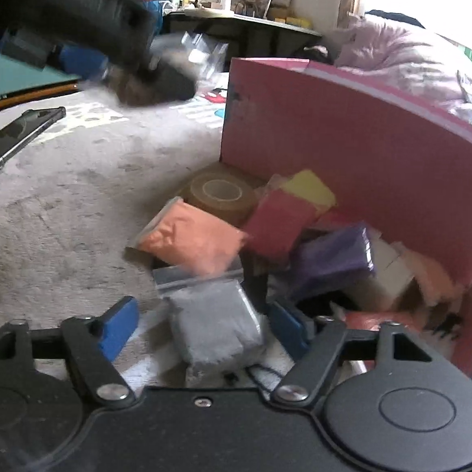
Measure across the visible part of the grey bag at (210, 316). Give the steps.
Physical size ≈ 3.5 cm
Opposite edges: (171, 328), (251, 304)
Apparent size = √((251 − 171)² + (328 − 304)²) = 84 px
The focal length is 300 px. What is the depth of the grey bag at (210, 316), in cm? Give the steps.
Depth = focal length × physical size ÷ apparent size = 300 × 3.5 ÷ 84 = 12.5 cm
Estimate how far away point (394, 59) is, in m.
0.828
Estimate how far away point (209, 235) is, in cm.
17.9
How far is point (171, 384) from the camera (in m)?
0.118
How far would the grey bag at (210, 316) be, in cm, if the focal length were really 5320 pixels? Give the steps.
Depth = focal length × physical size ÷ apparent size = 5320 × 3.5 ÷ 84 = 221.7 cm
